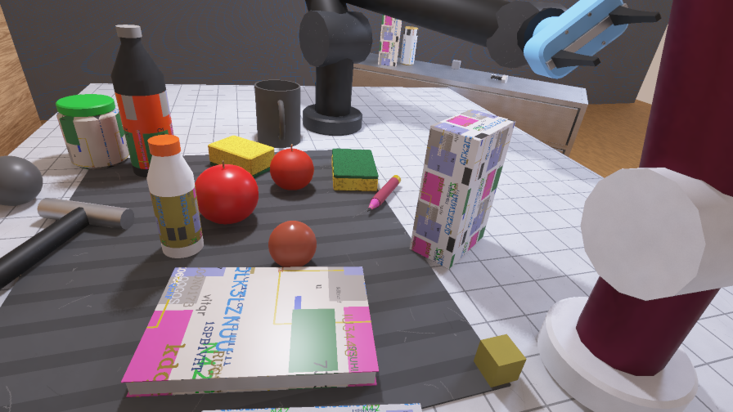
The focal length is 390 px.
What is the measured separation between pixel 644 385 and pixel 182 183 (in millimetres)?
474

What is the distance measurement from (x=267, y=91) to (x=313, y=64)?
5.55 inches

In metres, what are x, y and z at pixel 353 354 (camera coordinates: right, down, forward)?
(-0.011, 0.130, 0.347)

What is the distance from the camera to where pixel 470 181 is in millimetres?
432

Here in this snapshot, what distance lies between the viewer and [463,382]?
0.354 m

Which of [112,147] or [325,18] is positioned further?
[325,18]

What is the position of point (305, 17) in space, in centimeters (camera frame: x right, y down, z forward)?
(-12.2, -37.8, 79.1)

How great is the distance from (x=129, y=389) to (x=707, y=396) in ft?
1.662

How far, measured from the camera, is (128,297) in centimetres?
40.8

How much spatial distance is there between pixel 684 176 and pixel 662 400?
0.606ft

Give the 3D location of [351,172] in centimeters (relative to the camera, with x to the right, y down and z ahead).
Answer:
(-2.5, -5.4, 64.0)

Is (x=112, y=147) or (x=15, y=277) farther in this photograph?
(x=112, y=147)

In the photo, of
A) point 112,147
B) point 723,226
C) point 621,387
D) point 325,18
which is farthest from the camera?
point 325,18

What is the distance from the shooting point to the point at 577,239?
58.1 centimetres

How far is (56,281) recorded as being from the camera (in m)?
0.419

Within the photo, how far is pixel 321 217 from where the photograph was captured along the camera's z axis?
22.45 inches

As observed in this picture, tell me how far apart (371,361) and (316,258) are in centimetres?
17.5

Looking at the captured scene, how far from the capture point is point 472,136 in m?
0.415

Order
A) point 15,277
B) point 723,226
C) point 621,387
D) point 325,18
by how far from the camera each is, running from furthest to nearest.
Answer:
point 325,18
point 15,277
point 621,387
point 723,226

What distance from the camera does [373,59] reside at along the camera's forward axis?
5.192 feet

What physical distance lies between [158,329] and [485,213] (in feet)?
1.307

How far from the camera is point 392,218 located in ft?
1.918
